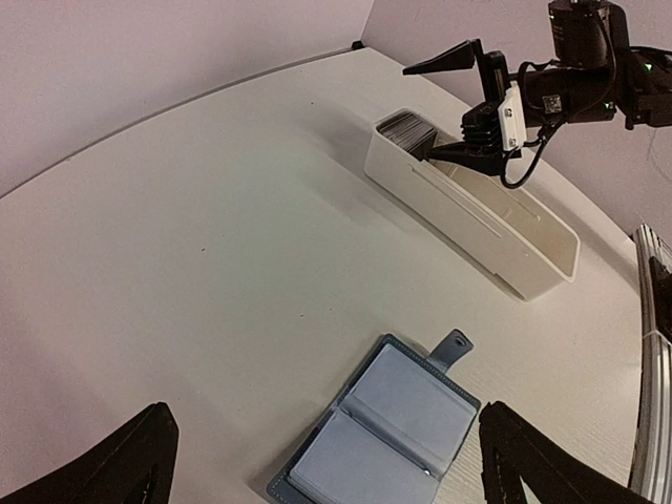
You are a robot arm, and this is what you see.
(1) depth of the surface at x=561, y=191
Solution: approx. 546 mm
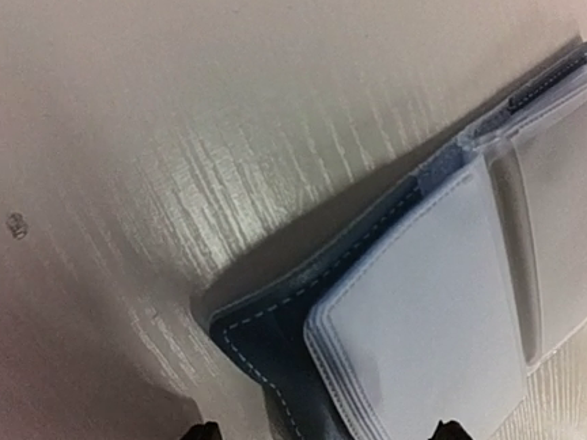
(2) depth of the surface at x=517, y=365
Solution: approx. 143 mm
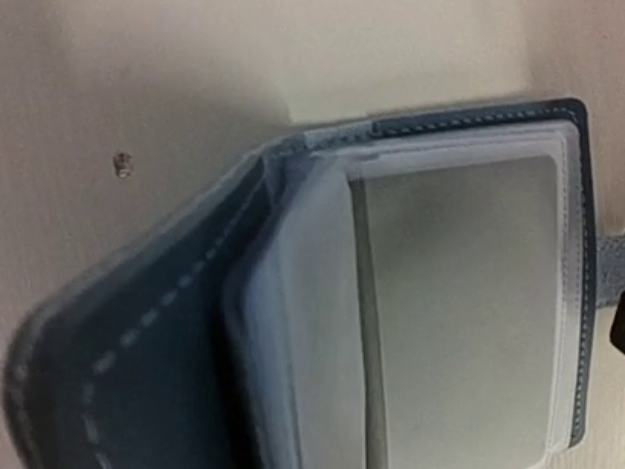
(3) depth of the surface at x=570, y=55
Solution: approx. 119 mm
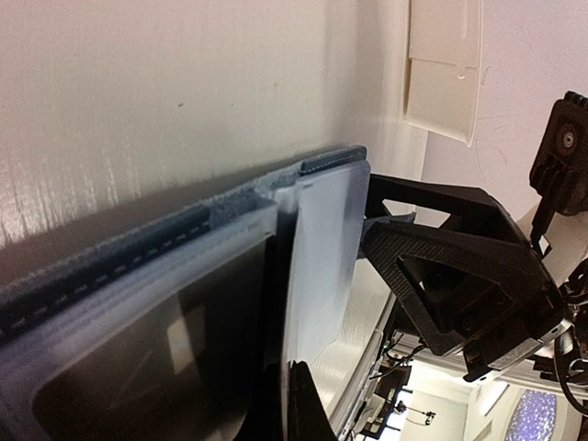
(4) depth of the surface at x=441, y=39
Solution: approx. 211 mm
